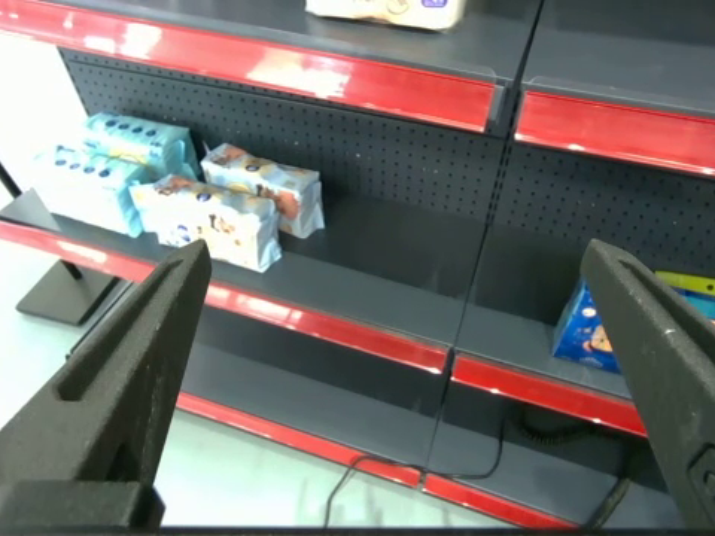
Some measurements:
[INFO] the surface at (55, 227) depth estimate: 868 mm
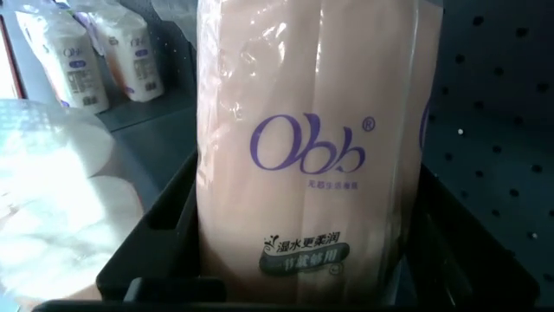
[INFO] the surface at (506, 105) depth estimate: 204 mm
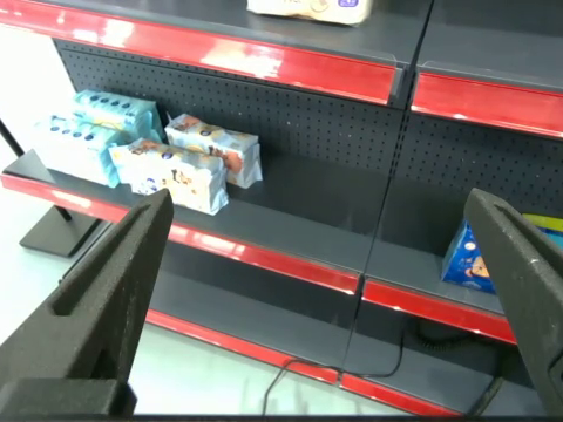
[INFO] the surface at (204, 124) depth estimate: 844 mm
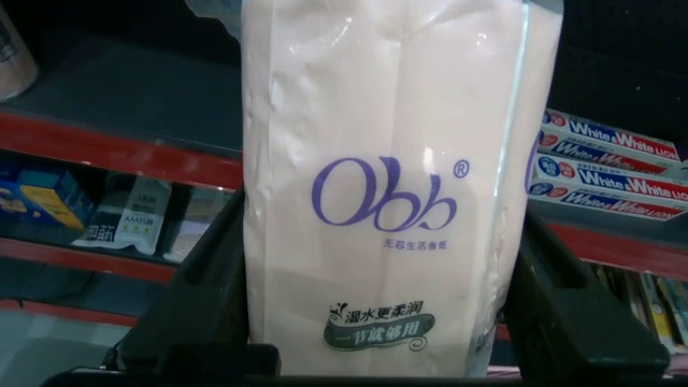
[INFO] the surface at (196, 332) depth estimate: 67 mm
